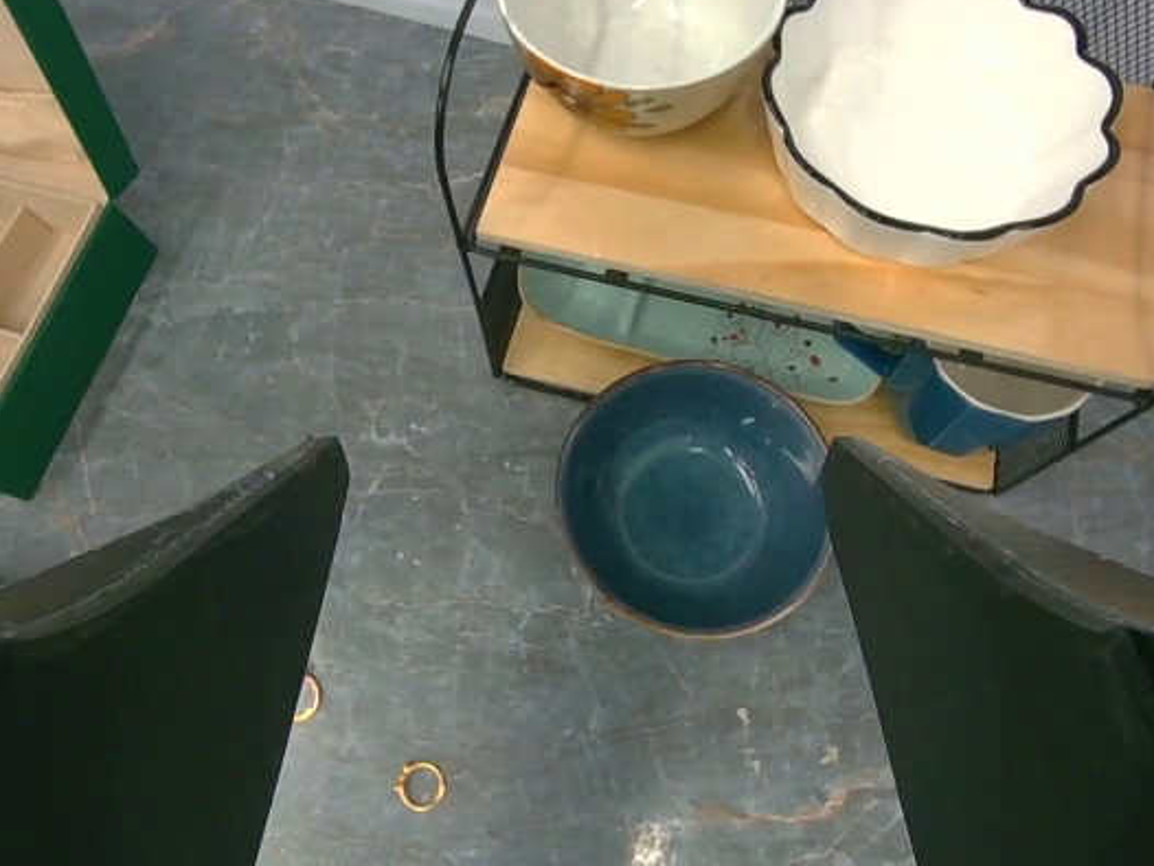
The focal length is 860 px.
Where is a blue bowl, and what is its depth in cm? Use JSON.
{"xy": [692, 509], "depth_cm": 47.5}
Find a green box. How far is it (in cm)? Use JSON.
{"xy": [23, 264], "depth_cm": 53.9}
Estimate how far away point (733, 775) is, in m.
0.434
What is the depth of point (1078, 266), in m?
0.355
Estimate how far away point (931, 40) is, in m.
0.354
